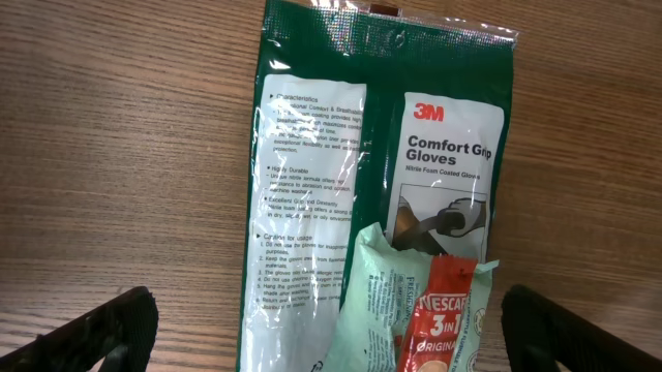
Would you say point (154,131) sits under 3 in away from the camera?
nope
What's the camera depth reading for point (470,345)?
5.9 in
At what distance from the camera does point (451,180) appear?
6.9 in
What depth does the camera see point (314,57) at?
6.7 in
is point (630,231) behind point (312,150) depth-wise
yep
Estimate depth: point (152,162).
6.7 in
